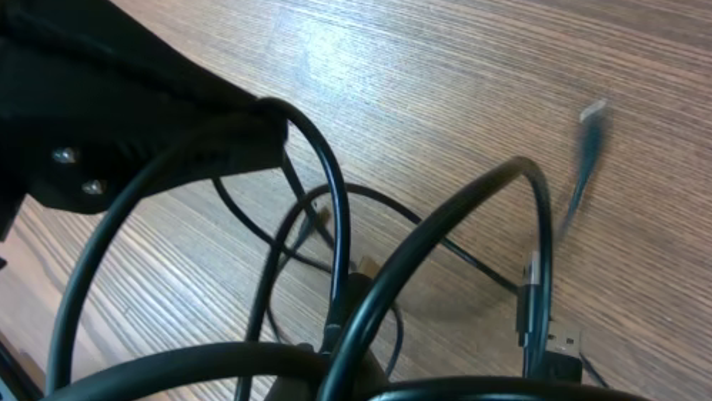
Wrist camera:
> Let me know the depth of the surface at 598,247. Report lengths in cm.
26.2
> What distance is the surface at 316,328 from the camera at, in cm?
33.4
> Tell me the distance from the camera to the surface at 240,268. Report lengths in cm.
36.7
